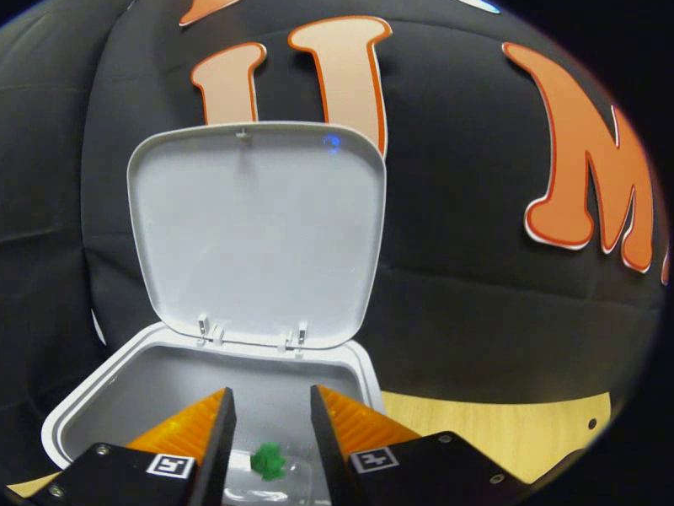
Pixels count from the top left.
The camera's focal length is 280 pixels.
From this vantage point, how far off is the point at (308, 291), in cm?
Approx. 20.5 cm.
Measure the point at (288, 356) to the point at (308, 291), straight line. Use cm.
Approx. 6.4 cm.
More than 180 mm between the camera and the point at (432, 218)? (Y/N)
Y.
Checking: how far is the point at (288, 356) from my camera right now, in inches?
Approx. 8.0 in.
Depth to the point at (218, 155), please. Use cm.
Approx. 16.3 cm.
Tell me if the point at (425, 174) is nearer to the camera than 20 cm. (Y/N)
N.
